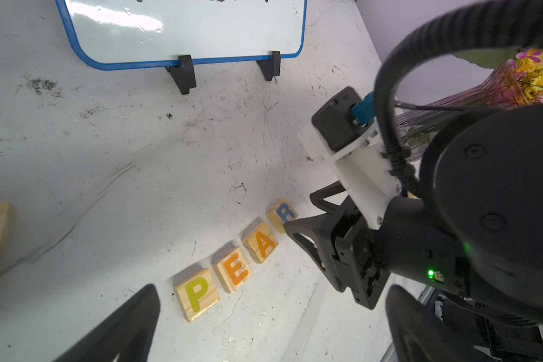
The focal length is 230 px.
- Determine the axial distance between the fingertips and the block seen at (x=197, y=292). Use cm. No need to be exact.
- About 7cm.
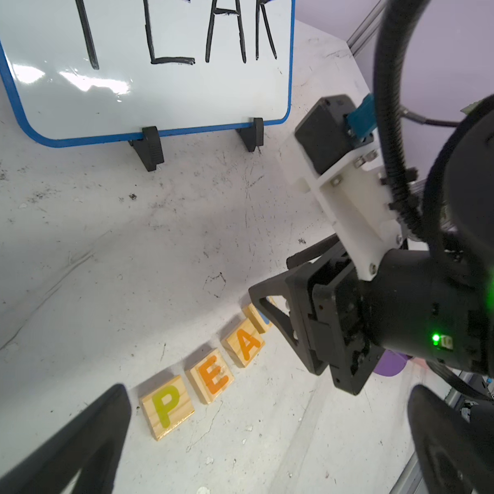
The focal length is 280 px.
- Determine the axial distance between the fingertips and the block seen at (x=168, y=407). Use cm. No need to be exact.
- About 7cm.
